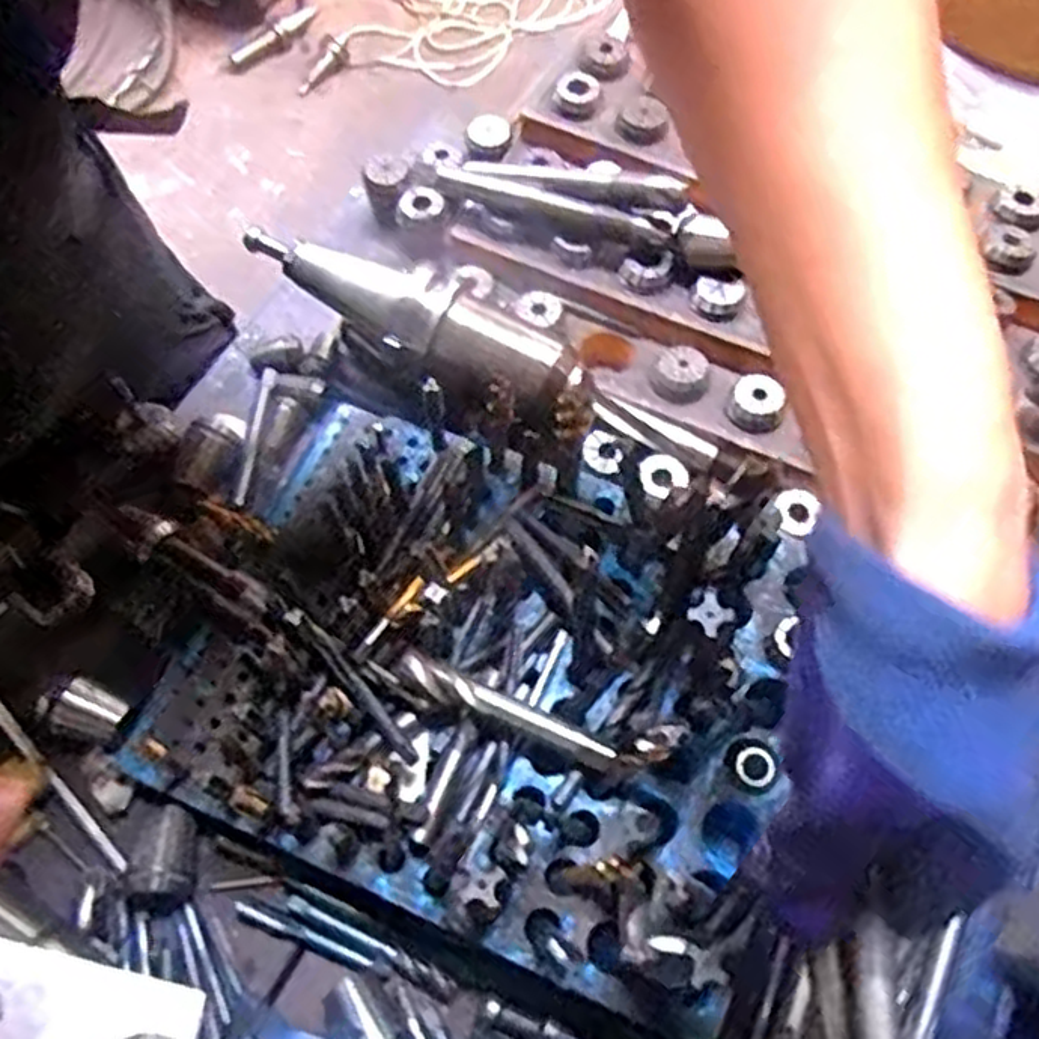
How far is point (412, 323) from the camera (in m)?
0.49
